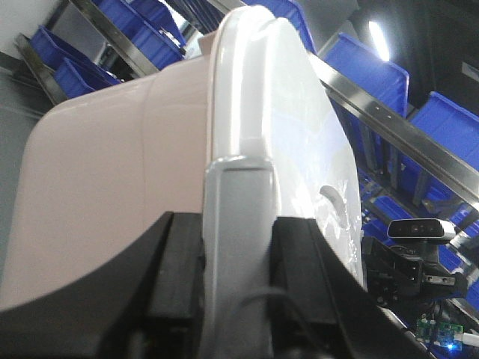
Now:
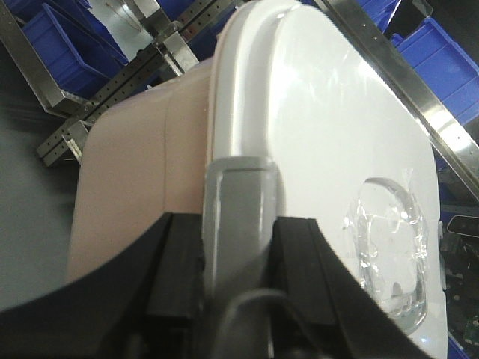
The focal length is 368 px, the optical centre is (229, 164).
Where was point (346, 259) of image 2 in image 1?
hidden
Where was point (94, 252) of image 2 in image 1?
[12, 276]
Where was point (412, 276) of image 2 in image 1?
hidden
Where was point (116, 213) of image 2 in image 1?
[23, 247]
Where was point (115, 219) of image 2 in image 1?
[22, 251]
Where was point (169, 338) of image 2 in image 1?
on the gripper
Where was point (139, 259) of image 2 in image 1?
on the gripper
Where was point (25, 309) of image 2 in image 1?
on the gripper
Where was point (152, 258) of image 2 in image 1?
on the gripper
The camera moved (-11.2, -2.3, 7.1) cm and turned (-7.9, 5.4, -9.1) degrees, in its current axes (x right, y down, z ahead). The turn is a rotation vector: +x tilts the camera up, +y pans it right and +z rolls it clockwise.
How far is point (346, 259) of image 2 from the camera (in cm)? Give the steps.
Same point in image 1: hidden, so can't triangulate
Depth by eye ≈ 17.1 cm
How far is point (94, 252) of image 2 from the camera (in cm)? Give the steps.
Same point in image 1: (12, 276)
Lens distortion: small
Corrected for the turn = (12, 276) rotated by (7.9, -5.4, 9.1) degrees = (-43, 189)
Shift in x = -43 − 94 = -137 px
Pixels from centre = -43 − 229 = -272 px
Depth = (focal length × move right − pixels from centre × move ahead) ÷ shift = (368 × (-11.2) − (-272) × 7.1) ÷ (-137) = (-4121.6 − (-1931.2)) ÷ (-137) = -2190.4 ÷ (-137) = 16.0 cm
